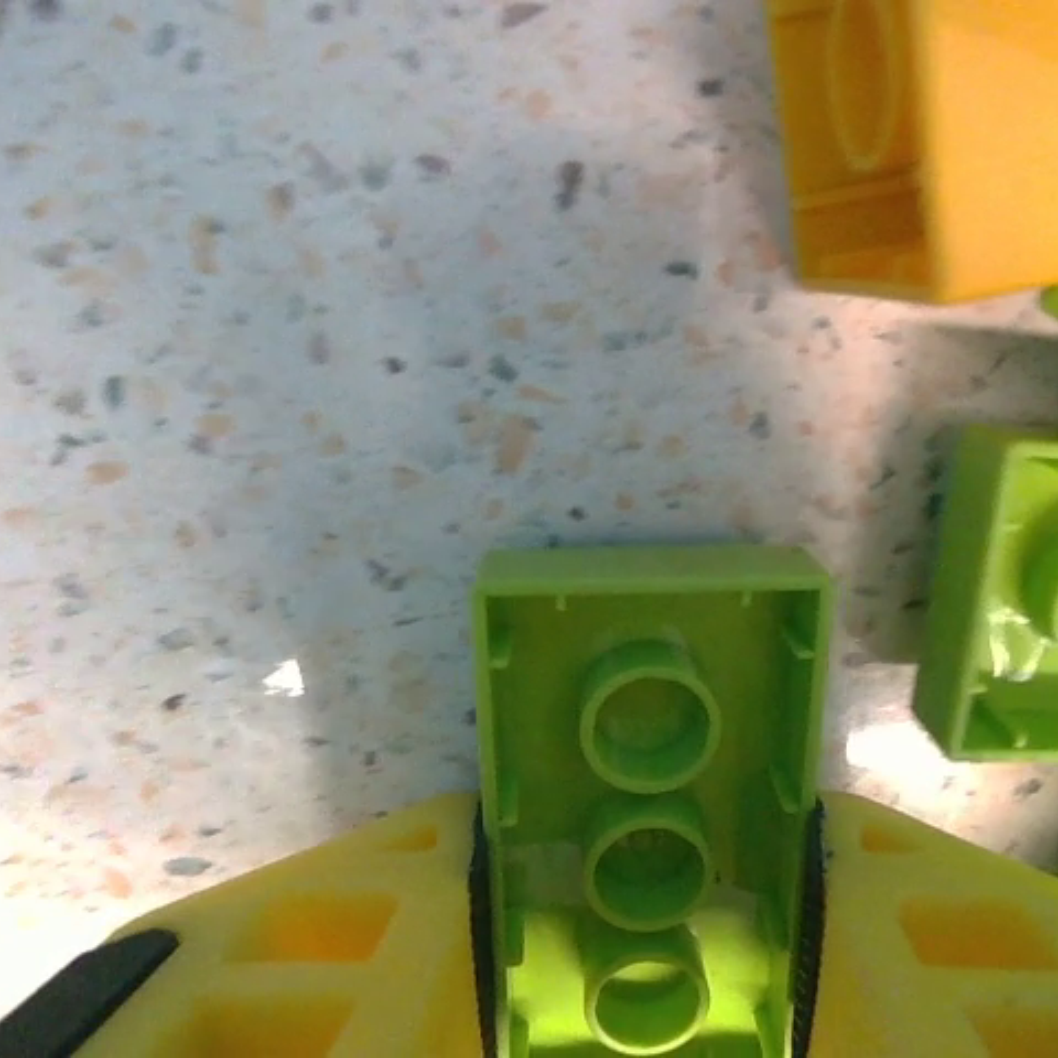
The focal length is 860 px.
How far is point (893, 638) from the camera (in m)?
0.094
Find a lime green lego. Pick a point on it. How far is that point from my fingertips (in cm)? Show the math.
Where the fingertips would meet: pixel (646, 842), depth ≈ 9.3 cm
Lime green lego: pixel (651, 677), depth ≈ 7.8 cm
Ahead = object depth - fingertip depth = 7.8 - 9.3 = -1.5 cm
Right of the fingertips ≈ 0.0 cm
Down from the fingertips ≈ -2.1 cm
Total distance = √(ahead² + right² + down²) = √((-1.5)² + 0.0² + (-2.1)²) = 2.6 cm
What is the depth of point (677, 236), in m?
0.080
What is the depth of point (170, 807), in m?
0.091
